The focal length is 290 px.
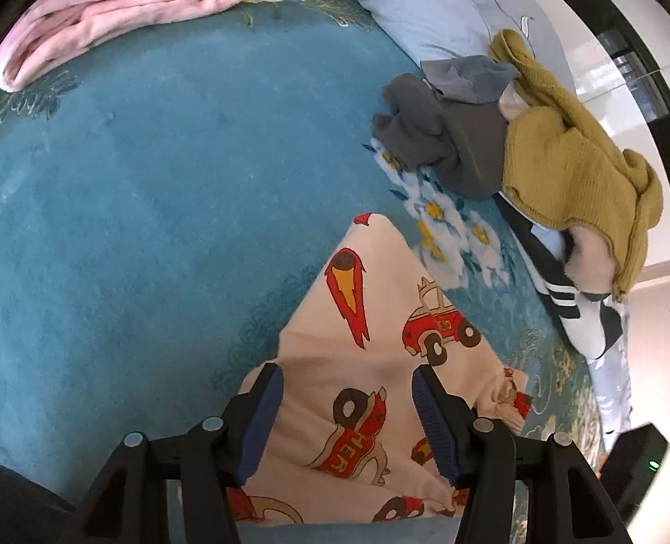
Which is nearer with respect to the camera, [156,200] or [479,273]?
[156,200]

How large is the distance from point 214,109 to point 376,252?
0.181 meters

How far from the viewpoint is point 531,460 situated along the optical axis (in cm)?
5.6

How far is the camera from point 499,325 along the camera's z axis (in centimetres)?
28.4

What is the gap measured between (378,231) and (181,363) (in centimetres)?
15.3

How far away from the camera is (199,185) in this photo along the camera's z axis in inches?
7.02

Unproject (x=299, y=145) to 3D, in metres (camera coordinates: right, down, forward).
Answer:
(-0.031, -0.108, 0.225)

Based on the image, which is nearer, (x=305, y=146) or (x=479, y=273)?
(x=305, y=146)

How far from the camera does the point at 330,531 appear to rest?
0.147 m

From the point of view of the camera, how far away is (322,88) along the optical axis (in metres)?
0.256

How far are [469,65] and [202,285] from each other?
0.461 meters

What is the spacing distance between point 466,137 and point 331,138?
0.466 feet

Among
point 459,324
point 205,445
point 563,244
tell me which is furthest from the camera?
point 563,244

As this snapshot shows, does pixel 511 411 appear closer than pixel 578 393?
Yes

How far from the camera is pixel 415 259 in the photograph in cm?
20.3

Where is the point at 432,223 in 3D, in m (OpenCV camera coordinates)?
(0.098, -0.050, 0.274)

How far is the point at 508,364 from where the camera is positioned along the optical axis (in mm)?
276

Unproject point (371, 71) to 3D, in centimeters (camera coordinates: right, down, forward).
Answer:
(4.5, -26.6, 30.4)

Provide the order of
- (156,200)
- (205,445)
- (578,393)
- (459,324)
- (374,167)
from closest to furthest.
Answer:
(205,445), (156,200), (459,324), (374,167), (578,393)

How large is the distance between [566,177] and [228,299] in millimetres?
414

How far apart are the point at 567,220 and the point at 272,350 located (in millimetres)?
364

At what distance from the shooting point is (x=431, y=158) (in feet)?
0.848

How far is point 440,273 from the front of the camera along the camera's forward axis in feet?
0.852
